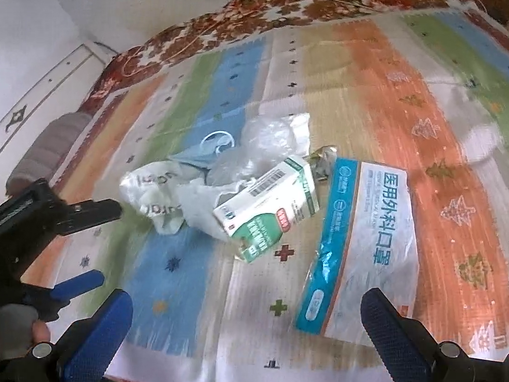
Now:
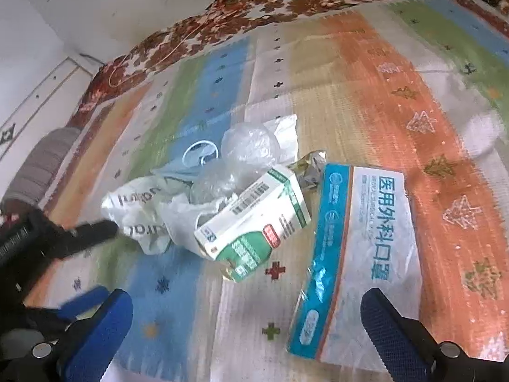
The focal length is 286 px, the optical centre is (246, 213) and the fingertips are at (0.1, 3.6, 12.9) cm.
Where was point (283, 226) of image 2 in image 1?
[294, 212]
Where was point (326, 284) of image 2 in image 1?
[332, 266]
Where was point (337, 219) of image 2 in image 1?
[345, 207]
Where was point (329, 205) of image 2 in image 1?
[337, 194]
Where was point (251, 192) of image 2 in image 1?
[269, 177]
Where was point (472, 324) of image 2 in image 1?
[464, 310]
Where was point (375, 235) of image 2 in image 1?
[378, 224]
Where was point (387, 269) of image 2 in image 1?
[388, 255]
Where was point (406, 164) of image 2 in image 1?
[409, 164]
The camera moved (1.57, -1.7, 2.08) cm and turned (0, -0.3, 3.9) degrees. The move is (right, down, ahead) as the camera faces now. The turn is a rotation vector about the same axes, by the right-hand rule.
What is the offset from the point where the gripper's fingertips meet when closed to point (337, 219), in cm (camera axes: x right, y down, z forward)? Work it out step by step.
In image 1: (345, 207)
Lens distortion: small
With the camera's turn undone = (345, 207) rotated by (0, 0.3, -3.9) degrees = (346, 200)
Shift in y = 200 − 219 = -19 px
Pixels from centre = 200 − 213 = -13 px
Depth = (focal length × move down − pixels from centre × move ahead) ÷ shift = (286 × (-1.7) − (-13) × 2.08) ÷ (-19) = (-486.2 − (-27.04)) ÷ (-19) = -459.16 ÷ (-19) = 24.2 cm
Right of the camera ≈ 8.0 cm
Down from the camera ≈ 0.5 cm
From the fingertips = (right, down, depth) − fingertips = (8.0, 0.5, 24.2) − (0.1, 3.6, 12.9) = (7.9, -3.1, 11.3) cm
Between the fingers? no
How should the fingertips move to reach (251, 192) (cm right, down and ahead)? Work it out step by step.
In image 1: (269, 177)
Lens distortion: small
With the camera's turn undone = (269, 177) rotated by (0, 0.3, -3.9) degrees = (268, 175)
Shift in x = 268 − 251 = 17 px
Pixels from centre = 268 − 246 = 22 px
Depth = (focal length × move right − pixels from centre × move ahead) ÷ shift = (286 × 1.57 − 22 × 2.08) ÷ 17 = (449.02 − 45.76) ÷ 17 = 403.26 ÷ 17 = 23.7 cm
Right of the camera = (x − centre x) × depth ÷ focal length = (251 − 246) × 23.7 ÷ 286 = 0.4 cm
Down from the camera = (y − centre y) × depth ÷ focal length = (192 − 213) × 23.7 ÷ 286 = -1.7 cm
From the fingertips = (right, down, depth) − fingertips = (0.4, -1.7, 23.7) − (0.1, 3.6, 12.9) = (0.3, -5.3, 10.8) cm
Between the fingers? no
